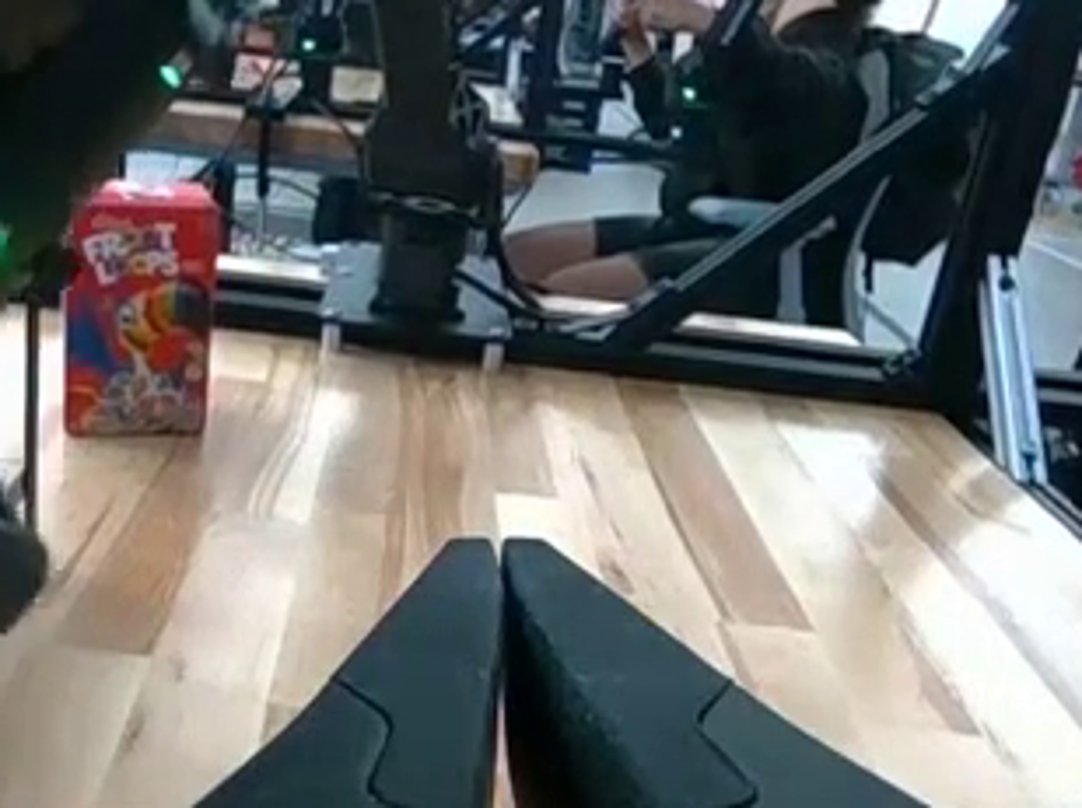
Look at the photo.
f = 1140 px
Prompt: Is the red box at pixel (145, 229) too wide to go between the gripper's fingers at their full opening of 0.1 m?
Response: No.

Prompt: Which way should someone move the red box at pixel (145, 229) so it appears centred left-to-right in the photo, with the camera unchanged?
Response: right

